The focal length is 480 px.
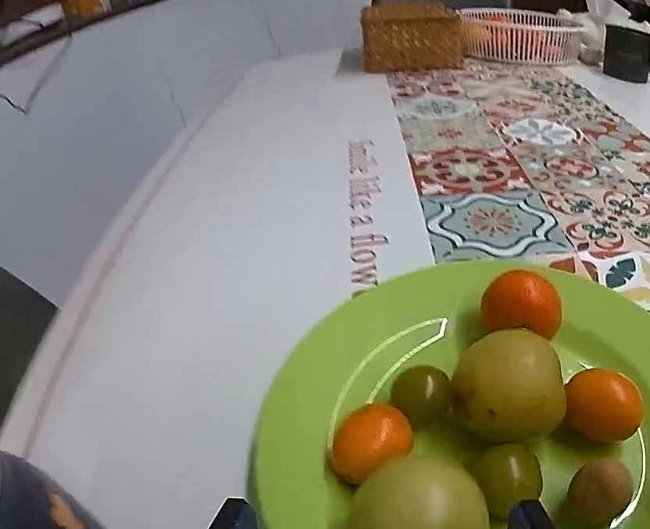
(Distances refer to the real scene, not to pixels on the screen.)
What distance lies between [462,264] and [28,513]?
0.246 meters

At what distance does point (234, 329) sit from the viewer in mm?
292

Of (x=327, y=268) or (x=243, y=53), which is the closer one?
(x=327, y=268)

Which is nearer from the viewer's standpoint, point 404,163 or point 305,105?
point 404,163

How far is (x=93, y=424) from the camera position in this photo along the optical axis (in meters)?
0.251

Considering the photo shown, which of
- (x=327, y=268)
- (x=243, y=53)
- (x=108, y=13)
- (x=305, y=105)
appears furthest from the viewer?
(x=243, y=53)

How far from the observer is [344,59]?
87.9cm

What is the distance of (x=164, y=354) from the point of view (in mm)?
287

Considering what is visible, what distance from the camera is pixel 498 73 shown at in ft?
2.271

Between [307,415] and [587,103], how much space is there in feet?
1.910

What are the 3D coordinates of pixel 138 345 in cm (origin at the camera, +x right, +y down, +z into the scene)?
(-12.4, 4.8, 29.9)

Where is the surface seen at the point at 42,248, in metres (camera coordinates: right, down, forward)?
(-0.642, -0.074, 0.968)

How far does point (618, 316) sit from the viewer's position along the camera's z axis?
221 mm

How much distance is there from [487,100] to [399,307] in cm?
43.4

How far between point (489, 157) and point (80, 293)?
38.2cm

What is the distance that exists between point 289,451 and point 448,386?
73mm

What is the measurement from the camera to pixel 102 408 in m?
0.259

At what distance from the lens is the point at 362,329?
0.245 meters

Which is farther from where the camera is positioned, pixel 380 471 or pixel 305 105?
pixel 305 105

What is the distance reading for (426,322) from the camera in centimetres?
24.8

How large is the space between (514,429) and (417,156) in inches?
13.04

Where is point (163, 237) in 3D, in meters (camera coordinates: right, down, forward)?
(-0.142, -0.029, 0.411)

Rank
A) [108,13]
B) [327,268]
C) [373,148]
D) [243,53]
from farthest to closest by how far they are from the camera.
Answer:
[243,53] → [108,13] → [373,148] → [327,268]
